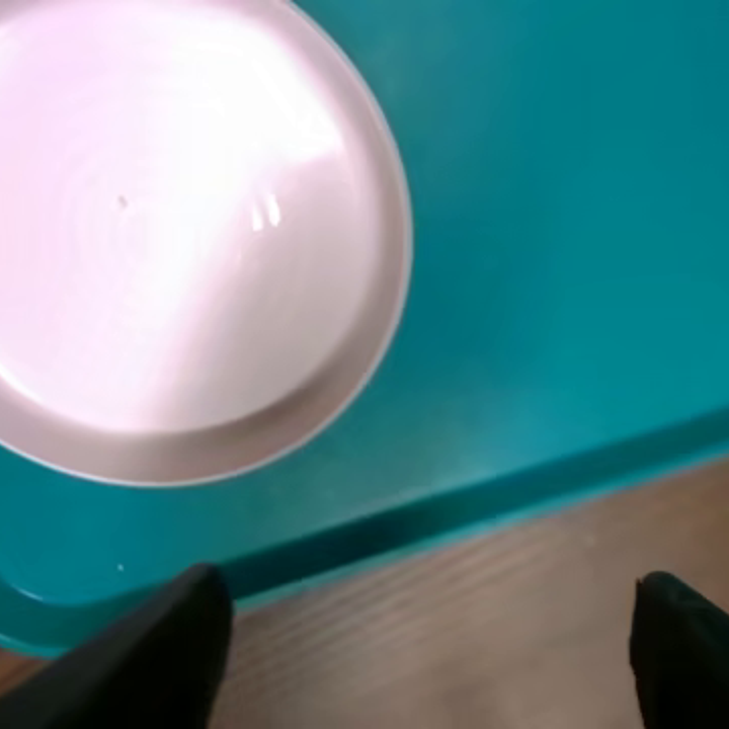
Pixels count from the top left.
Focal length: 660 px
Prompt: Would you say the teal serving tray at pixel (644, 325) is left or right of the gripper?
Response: right

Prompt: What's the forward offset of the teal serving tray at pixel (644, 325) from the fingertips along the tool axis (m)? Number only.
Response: 0.199

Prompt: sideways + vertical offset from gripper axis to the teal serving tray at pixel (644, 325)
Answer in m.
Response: right: 0.094; down: 0.039

